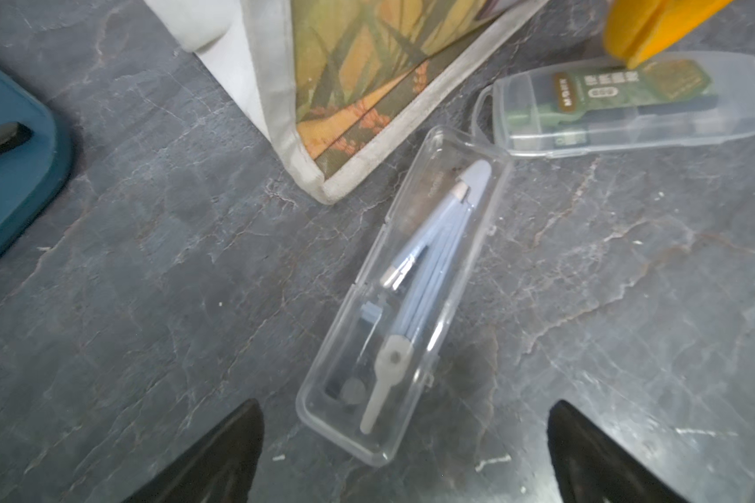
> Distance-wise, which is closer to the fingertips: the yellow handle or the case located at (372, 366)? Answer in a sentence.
It's the case that's closer.
